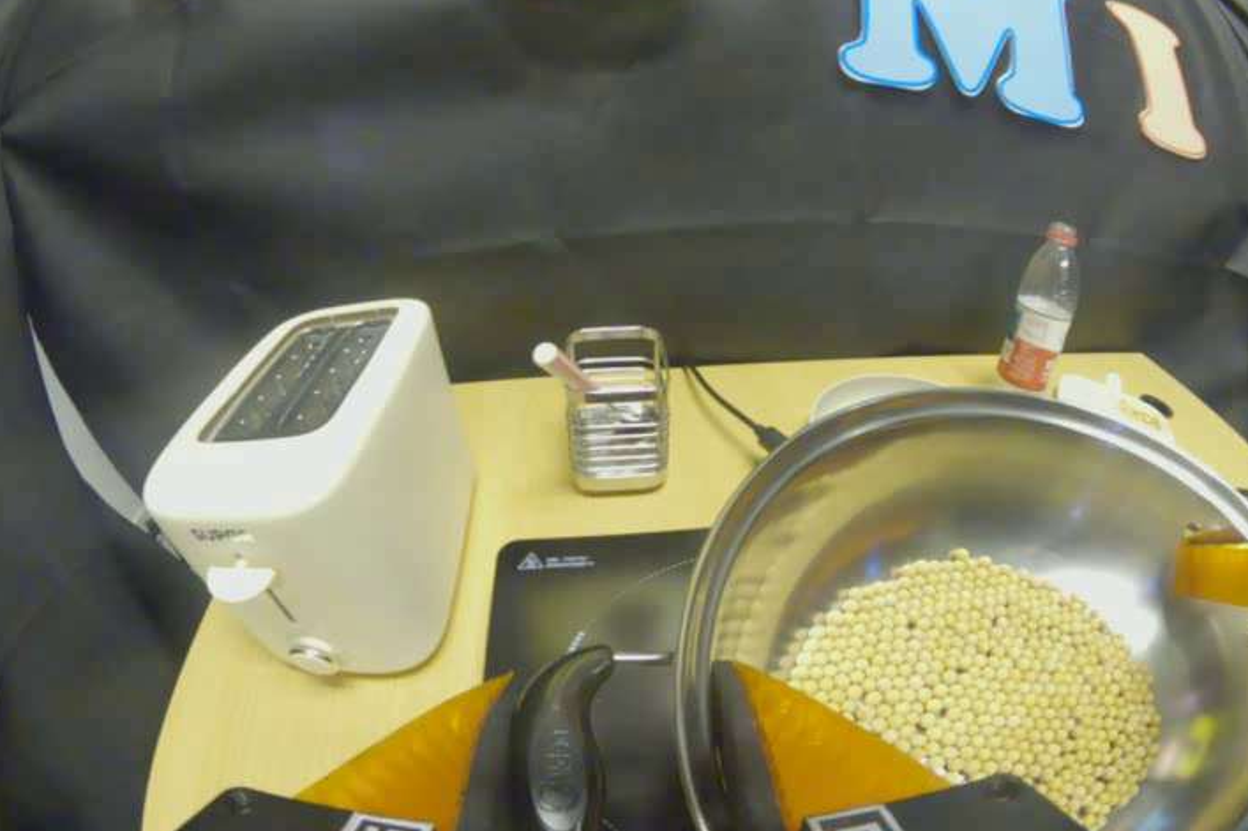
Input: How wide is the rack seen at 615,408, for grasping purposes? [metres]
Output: About 0.078 metres.
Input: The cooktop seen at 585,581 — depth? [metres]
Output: About 0.314 metres.
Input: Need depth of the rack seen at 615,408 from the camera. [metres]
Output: About 0.442 metres.
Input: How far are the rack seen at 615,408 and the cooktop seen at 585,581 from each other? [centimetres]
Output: About 17.5 centimetres.
